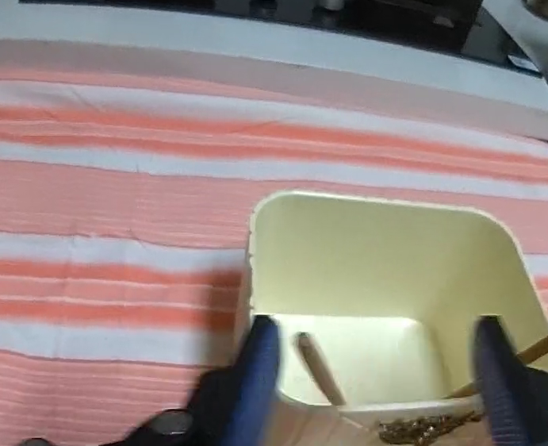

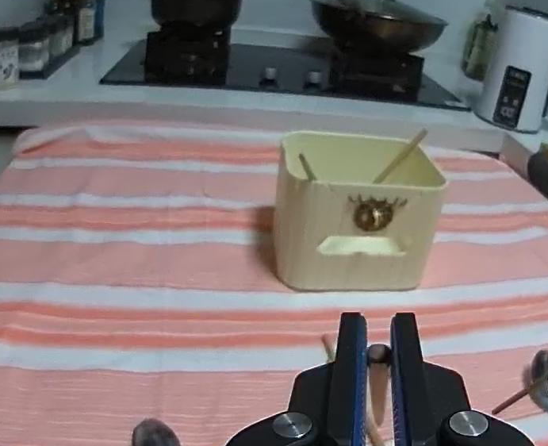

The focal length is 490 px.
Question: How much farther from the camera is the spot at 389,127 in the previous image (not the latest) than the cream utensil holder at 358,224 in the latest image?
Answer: 79 millimetres.

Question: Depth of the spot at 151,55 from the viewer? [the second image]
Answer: About 977 millimetres.

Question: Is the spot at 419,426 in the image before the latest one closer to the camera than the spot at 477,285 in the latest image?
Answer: Yes.

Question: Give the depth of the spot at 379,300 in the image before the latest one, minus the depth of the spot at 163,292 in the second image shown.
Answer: -134 millimetres.

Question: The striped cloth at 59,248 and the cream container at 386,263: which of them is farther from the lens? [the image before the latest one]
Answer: The striped cloth.

